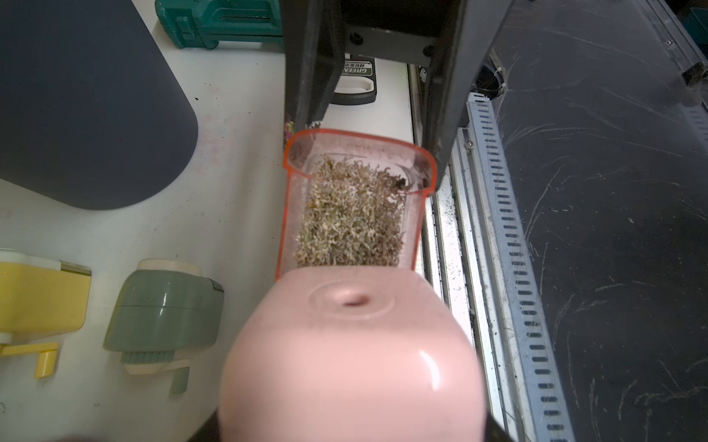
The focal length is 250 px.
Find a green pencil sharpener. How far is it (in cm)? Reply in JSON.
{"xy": [166, 318], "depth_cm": 18.8}
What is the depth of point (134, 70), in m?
0.226
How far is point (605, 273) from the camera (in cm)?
30.5
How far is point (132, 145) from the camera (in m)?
0.244
